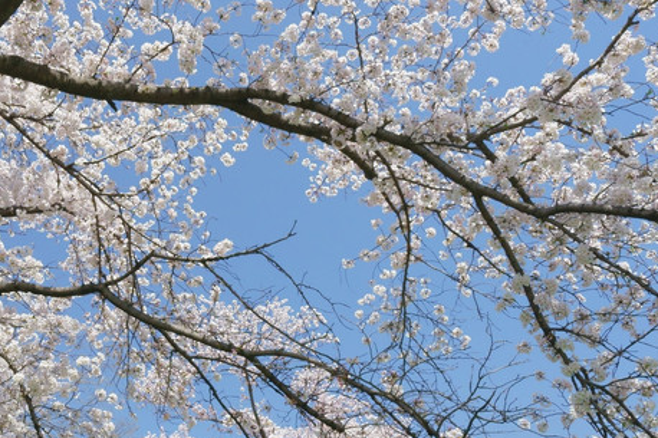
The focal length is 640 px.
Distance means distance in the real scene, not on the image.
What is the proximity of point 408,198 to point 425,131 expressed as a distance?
4.15 ft

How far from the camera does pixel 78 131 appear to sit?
7.18m

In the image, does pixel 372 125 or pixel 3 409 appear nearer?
pixel 372 125

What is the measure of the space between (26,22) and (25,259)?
407 cm

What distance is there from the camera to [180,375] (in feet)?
18.4

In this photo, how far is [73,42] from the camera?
6.90 metres

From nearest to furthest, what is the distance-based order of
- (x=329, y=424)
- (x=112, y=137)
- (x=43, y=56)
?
(x=329, y=424) → (x=43, y=56) → (x=112, y=137)

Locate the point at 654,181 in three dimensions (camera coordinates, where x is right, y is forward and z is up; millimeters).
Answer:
(1956, 4654, 194)

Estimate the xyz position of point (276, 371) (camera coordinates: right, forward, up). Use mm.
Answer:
(-367, 4220, -1025)

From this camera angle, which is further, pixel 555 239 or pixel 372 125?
pixel 555 239

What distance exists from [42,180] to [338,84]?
608 centimetres

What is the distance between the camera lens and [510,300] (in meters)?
4.46

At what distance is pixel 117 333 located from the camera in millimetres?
5813

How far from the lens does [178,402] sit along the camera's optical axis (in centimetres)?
555

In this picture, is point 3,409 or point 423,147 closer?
point 423,147

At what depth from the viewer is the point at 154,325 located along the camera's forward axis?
4.06 meters

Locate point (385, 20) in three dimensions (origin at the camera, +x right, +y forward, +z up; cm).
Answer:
(41, 606, 170)

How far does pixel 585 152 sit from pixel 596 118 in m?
0.72

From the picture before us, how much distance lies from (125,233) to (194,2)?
2.20m

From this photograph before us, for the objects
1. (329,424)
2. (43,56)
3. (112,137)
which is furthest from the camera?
(112,137)

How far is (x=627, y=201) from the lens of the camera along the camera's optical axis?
466 centimetres

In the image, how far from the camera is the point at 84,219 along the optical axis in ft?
19.7

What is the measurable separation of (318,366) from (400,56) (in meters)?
3.40
